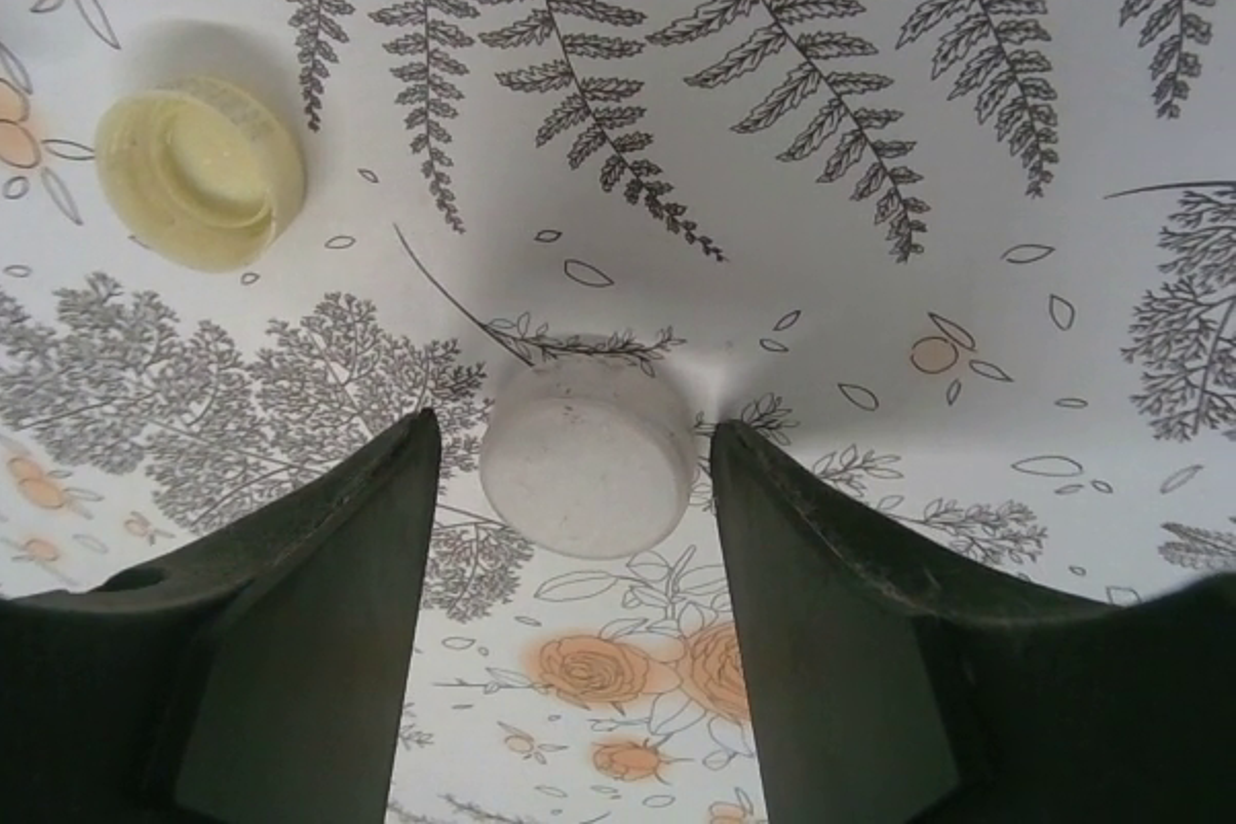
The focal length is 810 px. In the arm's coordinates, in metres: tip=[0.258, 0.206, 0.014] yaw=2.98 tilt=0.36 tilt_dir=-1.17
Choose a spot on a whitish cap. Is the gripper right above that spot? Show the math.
Whitish cap: at (586, 467)
Spot straight below the gripper: (573, 431)
Offset right in the image ≈ 0.003 m
Offset up in the image ≈ -0.004 m
Image right, in the arm's axes = (cos(yaw), sin(yaw)) = (cos(2.98), sin(2.98)) = (-0.987, 0.161)
Image up, in the arm's axes = (-sin(yaw), cos(yaw)) = (-0.161, -0.987)
Move = offset right * image right + offset up * image up = 0.003 * (-0.987, 0.161) + (-0.004) * (-0.161, -0.987) = (-0.002, 0.004) m
Goal = tip + move = (0.258, 0.206) + (-0.002, 0.004) = (0.256, 0.210) m
Length of the move = sqrt((-0.002)^2 + 0.004^2) = 0.004 m
Lined up (within 0.02 m)? 0.004 < 0.02, so yes
